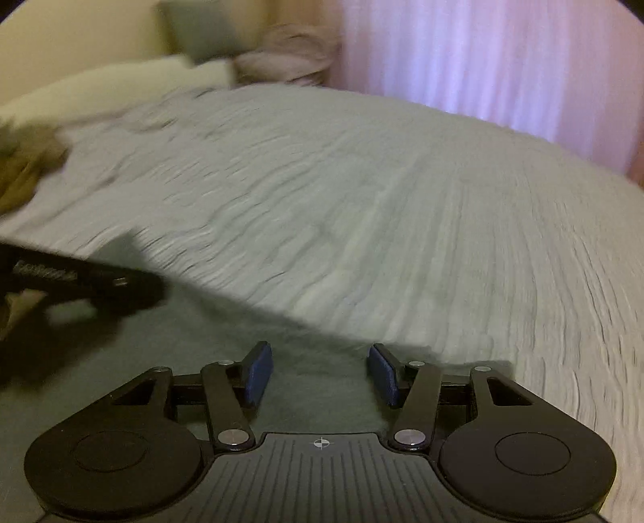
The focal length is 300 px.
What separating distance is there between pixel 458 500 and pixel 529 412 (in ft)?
0.112

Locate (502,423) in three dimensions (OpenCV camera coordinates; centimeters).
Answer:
(4.1, 3.4, 5.3)

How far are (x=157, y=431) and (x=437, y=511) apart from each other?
57mm

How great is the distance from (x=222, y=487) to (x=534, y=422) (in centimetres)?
6.7

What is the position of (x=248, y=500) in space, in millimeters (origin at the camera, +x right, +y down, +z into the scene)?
(-12, 36, 37)

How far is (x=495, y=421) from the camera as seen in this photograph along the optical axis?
0.179ft

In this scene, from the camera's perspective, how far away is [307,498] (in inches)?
1.52

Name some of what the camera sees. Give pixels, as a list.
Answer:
- grey garment [226, 334]
- grey cushion [197, 31]
- brown garment [24, 169]
- white pillow [120, 84]

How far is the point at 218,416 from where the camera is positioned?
62mm

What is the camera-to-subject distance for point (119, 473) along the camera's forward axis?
1.41 inches

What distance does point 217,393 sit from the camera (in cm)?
7.3

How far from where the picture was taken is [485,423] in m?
0.055

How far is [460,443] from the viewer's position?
0.050 meters

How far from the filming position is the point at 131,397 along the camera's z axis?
0.067m
